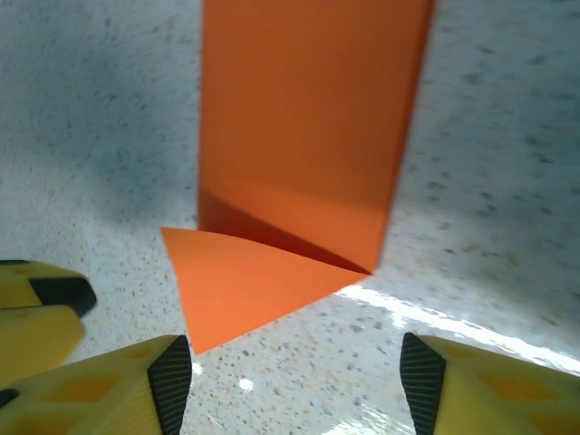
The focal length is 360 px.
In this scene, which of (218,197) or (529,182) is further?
(218,197)

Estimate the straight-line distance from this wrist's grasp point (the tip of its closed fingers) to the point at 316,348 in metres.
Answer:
0.065

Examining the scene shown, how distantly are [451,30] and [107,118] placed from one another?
0.636 feet

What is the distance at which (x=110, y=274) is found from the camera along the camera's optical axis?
257mm

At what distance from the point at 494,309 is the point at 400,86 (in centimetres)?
7.4

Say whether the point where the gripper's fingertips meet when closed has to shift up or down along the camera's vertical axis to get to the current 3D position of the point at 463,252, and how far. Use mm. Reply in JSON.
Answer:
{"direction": "up", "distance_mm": 25}

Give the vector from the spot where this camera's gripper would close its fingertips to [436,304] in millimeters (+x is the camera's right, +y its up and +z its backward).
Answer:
(47, 7, -25)

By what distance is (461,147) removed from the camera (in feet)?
0.337

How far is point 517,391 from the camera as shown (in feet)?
0.224

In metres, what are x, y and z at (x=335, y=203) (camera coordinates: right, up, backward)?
(0.016, 0.007, -0.131)

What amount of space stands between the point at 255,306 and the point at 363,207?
0.074 metres

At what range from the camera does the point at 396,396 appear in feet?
0.443

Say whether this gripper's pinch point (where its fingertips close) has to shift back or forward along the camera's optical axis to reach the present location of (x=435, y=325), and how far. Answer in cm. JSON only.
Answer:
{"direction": "forward", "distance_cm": 2.7}

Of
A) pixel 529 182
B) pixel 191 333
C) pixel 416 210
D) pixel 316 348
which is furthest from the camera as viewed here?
pixel 191 333

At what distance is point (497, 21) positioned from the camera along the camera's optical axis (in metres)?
0.091

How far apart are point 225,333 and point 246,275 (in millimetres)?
43

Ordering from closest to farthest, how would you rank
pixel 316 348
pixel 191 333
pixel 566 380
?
pixel 566 380, pixel 316 348, pixel 191 333

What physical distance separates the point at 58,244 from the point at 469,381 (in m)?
0.335

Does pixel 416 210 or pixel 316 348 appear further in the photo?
pixel 316 348

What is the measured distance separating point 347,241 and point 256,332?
7.4cm

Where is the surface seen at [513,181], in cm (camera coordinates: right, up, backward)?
(6.1, 1.1, -9.7)

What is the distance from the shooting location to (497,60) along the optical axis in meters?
0.093

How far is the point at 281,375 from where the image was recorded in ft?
0.561

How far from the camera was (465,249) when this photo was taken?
108 mm

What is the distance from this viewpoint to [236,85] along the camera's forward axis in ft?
0.482

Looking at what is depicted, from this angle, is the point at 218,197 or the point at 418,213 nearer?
the point at 418,213

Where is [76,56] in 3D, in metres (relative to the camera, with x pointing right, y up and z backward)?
(-0.133, 0.102, -0.218)
